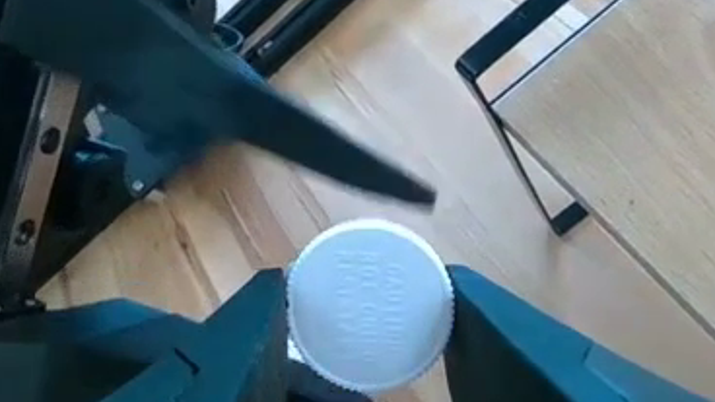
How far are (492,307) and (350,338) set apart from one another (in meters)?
0.024

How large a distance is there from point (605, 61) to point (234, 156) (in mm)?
324

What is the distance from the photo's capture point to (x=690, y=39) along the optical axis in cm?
21.6

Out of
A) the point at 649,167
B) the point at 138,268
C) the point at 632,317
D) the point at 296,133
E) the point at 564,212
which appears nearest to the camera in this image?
the point at 296,133

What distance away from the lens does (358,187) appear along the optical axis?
0.114 meters

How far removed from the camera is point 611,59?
0.226 meters

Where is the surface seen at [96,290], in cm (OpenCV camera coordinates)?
(-21.5, 7.3, 50.6)

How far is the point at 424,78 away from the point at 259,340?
1.261 ft

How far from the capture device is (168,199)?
0.507 metres

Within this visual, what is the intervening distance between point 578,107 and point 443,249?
178mm

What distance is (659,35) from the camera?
8.69 inches

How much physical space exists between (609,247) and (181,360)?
1.052ft

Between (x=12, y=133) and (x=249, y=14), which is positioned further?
(x=249, y=14)

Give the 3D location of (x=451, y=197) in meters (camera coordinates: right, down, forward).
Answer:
(0.058, -0.003, 0.401)

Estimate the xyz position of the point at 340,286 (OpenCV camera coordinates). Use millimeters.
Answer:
(-3, 13, 101)

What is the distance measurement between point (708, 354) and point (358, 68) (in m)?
0.285

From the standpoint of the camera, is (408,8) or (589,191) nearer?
(589,191)

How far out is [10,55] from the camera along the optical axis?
0.119m

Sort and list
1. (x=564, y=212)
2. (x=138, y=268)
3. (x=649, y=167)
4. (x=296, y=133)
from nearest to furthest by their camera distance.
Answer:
(x=296, y=133)
(x=649, y=167)
(x=564, y=212)
(x=138, y=268)

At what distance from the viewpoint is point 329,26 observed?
498mm

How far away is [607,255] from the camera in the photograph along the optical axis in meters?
0.350

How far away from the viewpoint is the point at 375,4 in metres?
0.487

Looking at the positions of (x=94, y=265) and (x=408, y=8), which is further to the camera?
(x=94, y=265)
